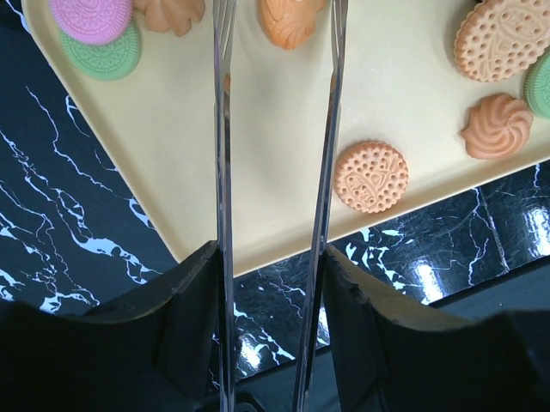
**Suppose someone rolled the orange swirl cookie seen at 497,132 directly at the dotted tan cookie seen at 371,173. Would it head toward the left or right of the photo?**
left

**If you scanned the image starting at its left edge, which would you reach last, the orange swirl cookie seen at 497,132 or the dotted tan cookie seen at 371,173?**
the orange swirl cookie

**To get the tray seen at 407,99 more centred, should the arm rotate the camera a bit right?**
yes

